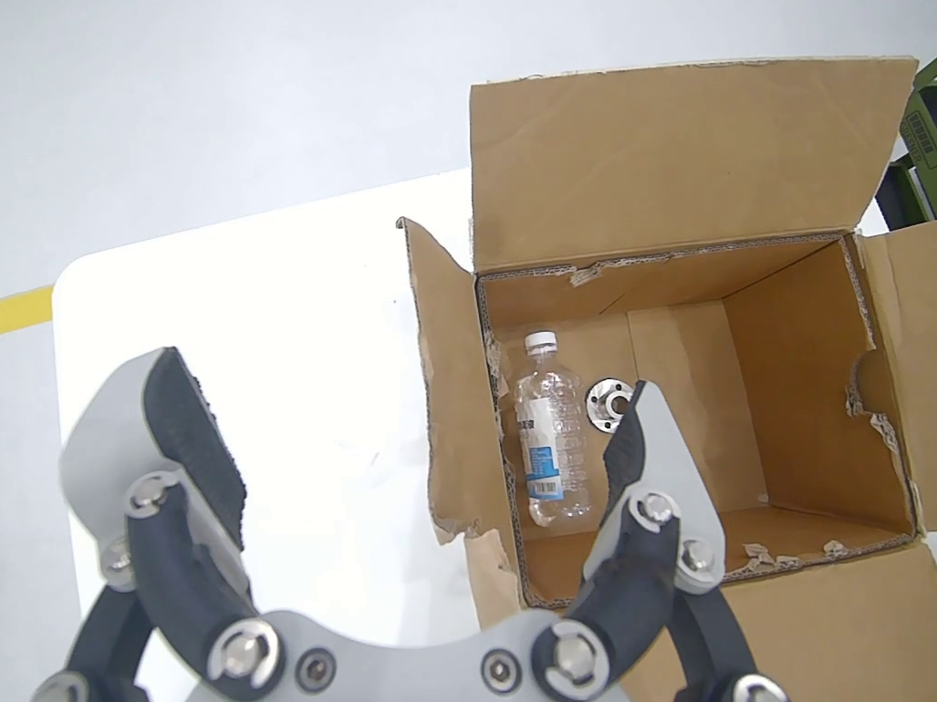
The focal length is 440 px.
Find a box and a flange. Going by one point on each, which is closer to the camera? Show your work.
Box: at (766, 645), depth ≈ 25.7 cm
Flange: at (609, 405), depth ≈ 45.5 cm
Depths: 25.7 < 45.5
Closer to the camera: box
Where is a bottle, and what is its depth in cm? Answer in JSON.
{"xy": [551, 444], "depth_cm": 40.9}
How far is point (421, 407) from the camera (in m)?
0.47
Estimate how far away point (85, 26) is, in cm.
128.8
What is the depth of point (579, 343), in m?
0.47
